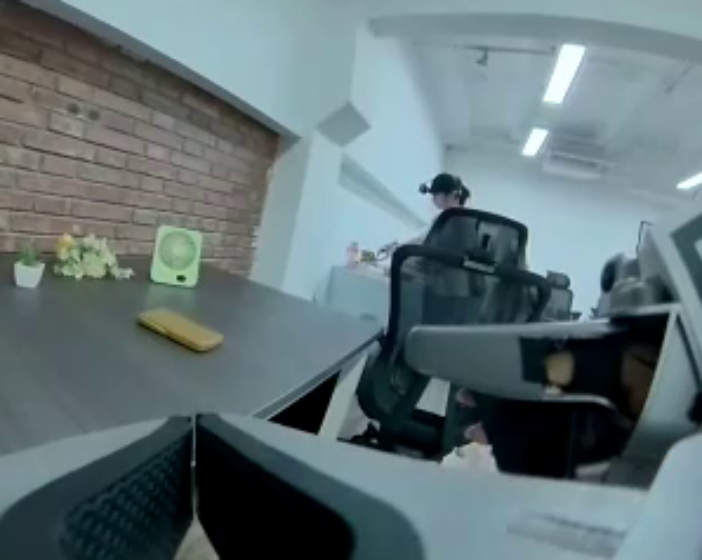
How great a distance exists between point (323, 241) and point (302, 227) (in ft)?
0.99

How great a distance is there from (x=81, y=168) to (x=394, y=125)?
2942mm

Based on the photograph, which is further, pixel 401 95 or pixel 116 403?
pixel 401 95

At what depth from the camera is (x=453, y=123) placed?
578.4cm

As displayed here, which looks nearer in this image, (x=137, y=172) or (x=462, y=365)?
(x=462, y=365)

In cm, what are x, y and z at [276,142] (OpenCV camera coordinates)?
(-35.4, -72.4, 177.1)

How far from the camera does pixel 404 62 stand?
3.23m

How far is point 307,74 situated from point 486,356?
1828mm

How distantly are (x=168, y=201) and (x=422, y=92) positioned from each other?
3931 millimetres

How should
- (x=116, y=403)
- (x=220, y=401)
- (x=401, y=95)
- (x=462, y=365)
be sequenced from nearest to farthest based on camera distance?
(x=462, y=365) < (x=116, y=403) < (x=220, y=401) < (x=401, y=95)

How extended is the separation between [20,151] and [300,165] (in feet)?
4.32

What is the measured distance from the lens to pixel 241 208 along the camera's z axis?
5.364 ft

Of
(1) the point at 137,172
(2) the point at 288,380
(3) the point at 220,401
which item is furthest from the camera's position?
(1) the point at 137,172

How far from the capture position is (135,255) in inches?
42.75

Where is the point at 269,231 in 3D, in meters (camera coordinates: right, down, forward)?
(-0.410, -0.251, 1.823)

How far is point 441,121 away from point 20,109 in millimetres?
6020

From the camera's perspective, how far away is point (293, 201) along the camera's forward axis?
5.832 feet

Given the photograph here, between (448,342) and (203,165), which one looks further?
(203,165)

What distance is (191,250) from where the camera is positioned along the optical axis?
931 millimetres

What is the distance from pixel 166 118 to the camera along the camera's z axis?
1.05m

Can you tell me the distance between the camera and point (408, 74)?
3.46 metres

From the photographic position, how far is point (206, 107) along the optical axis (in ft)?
4.00

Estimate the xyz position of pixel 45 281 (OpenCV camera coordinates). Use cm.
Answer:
(-65.0, 1.8, 58.2)
